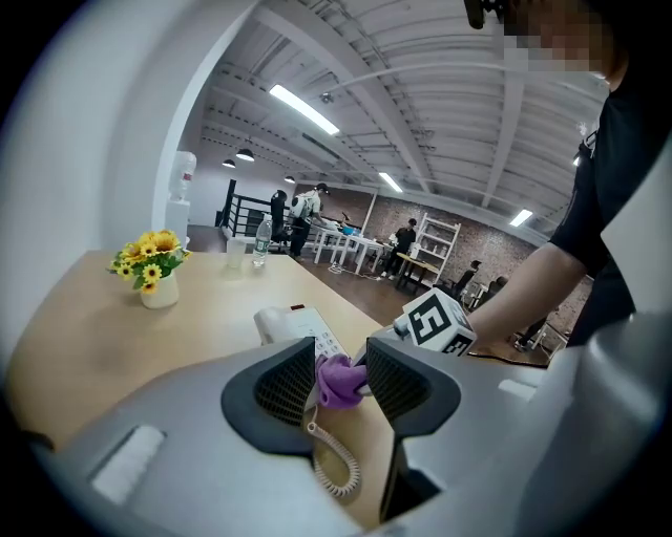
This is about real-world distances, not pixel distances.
A straight line from pixel [390, 231] to pixel [383, 281] would be 202 cm long.
The estimated depth of pixel [454, 303] from the camera is 18 cm.
distance from pixel [454, 303] to pixel [435, 322] is roughly 5 cm
The estimated depth of pixel [329, 152] from the camera is 403 cm.
From the camera's viewpoint, the farther of pixel [330, 271] and pixel [435, 322] is pixel [330, 271].
The distance between the lens and pixel [450, 173] is 296 cm.
The range from the camera to pixel [390, 231] is 505 cm.
The depth of pixel [383, 281] is 389 cm.
